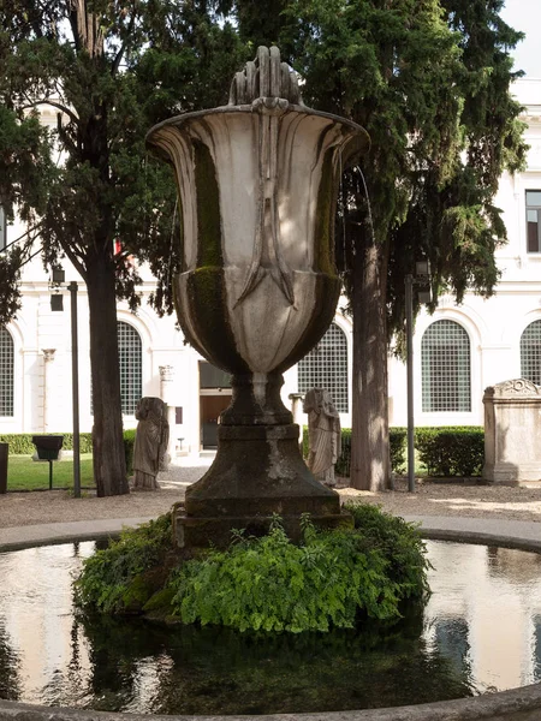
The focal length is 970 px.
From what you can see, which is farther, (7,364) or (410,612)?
(7,364)

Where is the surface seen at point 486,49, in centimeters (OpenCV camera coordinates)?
(345, -496, 1547)

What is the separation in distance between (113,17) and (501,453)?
9.63m

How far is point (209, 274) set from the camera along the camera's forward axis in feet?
18.1

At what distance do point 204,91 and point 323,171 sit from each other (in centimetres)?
852

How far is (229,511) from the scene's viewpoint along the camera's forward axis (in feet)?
17.8

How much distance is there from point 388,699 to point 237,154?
3158mm

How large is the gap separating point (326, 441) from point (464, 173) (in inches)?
191

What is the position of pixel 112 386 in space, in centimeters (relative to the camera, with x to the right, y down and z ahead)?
(-244, 40, 1495)

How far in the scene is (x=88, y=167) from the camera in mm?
14062

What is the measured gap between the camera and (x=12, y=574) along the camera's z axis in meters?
6.57

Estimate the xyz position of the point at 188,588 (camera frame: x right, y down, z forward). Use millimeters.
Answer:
(-428, 1183, 5031)

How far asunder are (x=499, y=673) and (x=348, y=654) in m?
0.73

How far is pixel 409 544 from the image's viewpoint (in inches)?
221

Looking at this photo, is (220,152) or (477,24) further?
(477,24)

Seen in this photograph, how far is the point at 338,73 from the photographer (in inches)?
507

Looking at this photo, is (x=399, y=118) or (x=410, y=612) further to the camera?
(x=399, y=118)

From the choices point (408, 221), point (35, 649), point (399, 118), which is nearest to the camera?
point (35, 649)

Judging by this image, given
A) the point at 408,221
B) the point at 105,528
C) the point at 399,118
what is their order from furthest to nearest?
the point at 408,221
the point at 399,118
the point at 105,528

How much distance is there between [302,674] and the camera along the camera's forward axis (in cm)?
408

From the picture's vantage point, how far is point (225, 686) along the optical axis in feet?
12.8

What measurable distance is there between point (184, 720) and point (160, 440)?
12.8m

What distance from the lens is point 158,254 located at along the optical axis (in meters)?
15.0
